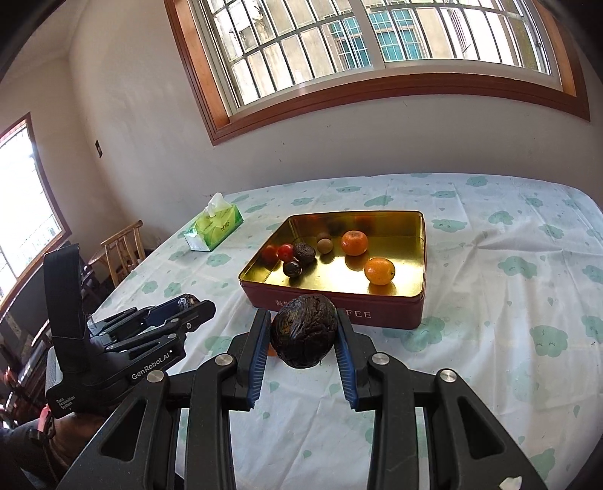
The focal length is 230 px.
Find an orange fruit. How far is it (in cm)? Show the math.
Position in the image: (380, 271)
Endpoints: (364, 271), (395, 271)
Span in the image = 395 - 364 = 31 px
Physical span ≈ 3.9 cm
Distance from the camera = focal length * physical span / span in the image = 230 * 3.9 / 31 = 28.9 cm
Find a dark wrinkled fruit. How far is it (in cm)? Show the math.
Position in the image: (304, 327)
Endpoints: (279, 356), (332, 303)
Span in the image = sqrt((332 - 279)^2 + (356 - 303)^2) = 75 px
Physical span ≈ 3.5 cm
Distance from the camera = focal length * physical span / span in the image = 230 * 3.5 / 75 = 10.7 cm
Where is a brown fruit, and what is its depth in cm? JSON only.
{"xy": [325, 245], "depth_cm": 37.0}
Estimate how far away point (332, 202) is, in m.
0.536
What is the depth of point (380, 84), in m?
0.511
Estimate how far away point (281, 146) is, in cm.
80.9
